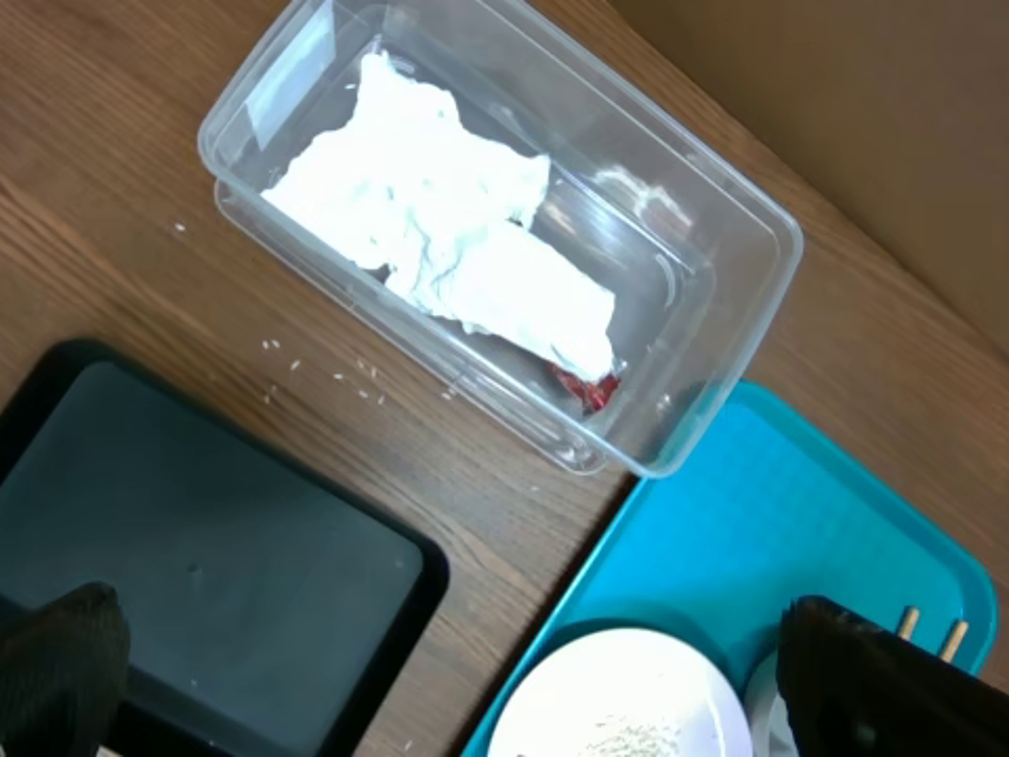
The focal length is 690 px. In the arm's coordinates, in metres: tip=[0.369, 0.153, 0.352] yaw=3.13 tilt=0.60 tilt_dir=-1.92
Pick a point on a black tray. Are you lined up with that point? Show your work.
Black tray: pixel (114, 490)
Where the gripper would land, going straight down: (333, 487)
Error right in the image ≈ -0.132 m
Error up in the image ≈ -0.003 m
Image right, in the arm's axes = (cos(yaw), sin(yaw)) = (cos(3.13), sin(3.13)) = (-1.000, 0.012)
Image up, in the arm's axes = (-sin(yaw), cos(yaw)) = (-0.012, -1.000)
Move = error right * image right + error up * image up = -0.132 * (-1.000, 0.012) + (-0.003) * (-0.012, -1.000) = (0.132, 0.001) m
Goal = tip + move = (0.369, 0.153) + (0.132, 0.001) = (0.501, 0.154) m
Distance to move = sqrt(0.132^2 + 0.001^2) = 0.132 m
Lined up (within 0.02 m)? 0.132 >= 0.02, so no
